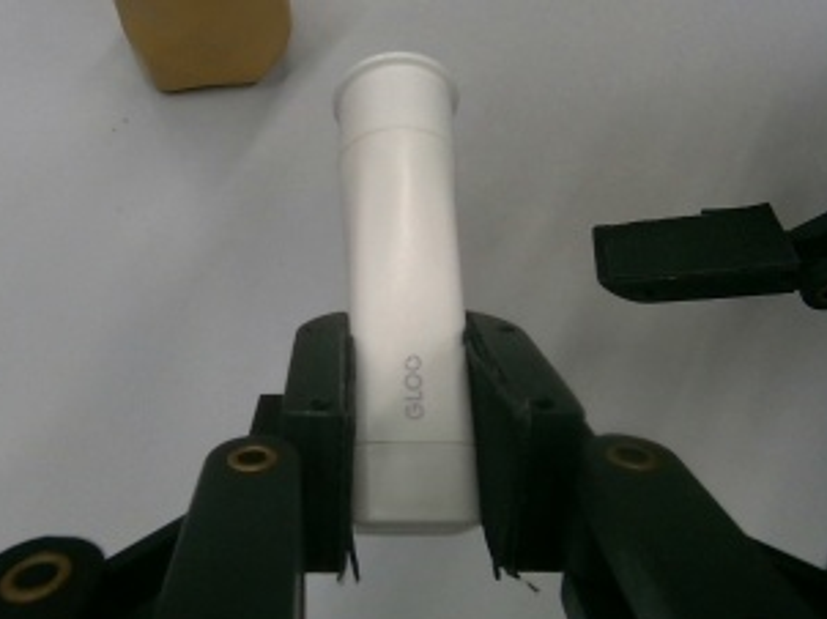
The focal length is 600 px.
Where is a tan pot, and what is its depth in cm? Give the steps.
Location: (204, 39)
Edges: (132, 46), (286, 46)
Size in pixels = 286 - 132 = 154 px
Real size: about 5.9 cm
Depth = focal length * real size / size in pixels = 600 * 5.9 / 154 = 23.0 cm
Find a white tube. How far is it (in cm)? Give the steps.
Location: (401, 275)
Edges: (352, 297), (461, 290)
Size in pixels = sqrt((461 - 352)^2 + (297 - 290)^2) = 109 px
Real size: about 1.6 cm
Depth = focal length * real size / size in pixels = 600 * 1.6 / 109 = 8.8 cm
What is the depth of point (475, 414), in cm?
8.3
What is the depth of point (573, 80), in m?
0.253
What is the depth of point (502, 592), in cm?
18.3
